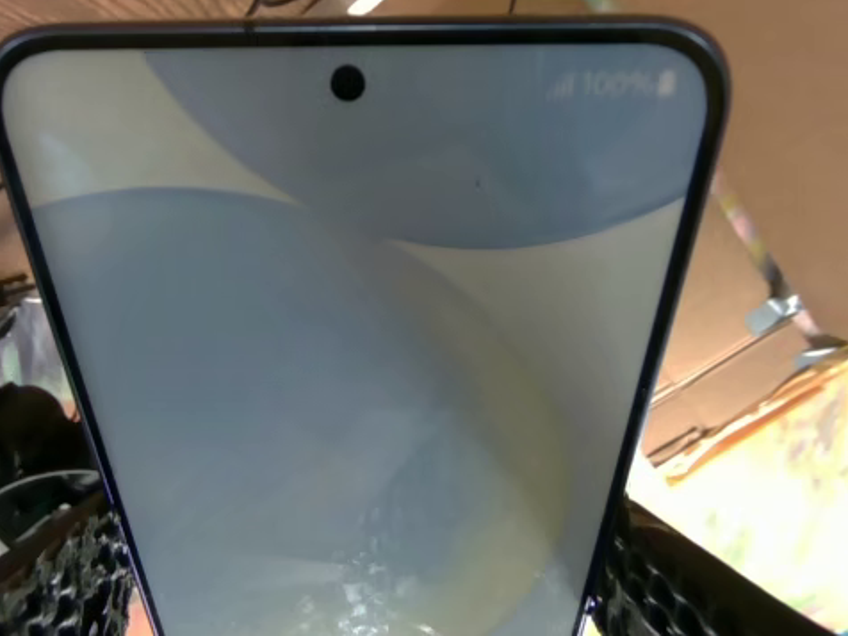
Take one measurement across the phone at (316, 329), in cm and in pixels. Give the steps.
Physical span ≈ 7.4 cm
Edges: (56, 332), (669, 326)
Span in pixels = √((669 - 56)² + (332 - 326)²) = 613 px
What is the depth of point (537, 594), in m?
0.093
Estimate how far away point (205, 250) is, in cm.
6.5
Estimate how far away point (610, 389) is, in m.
0.074
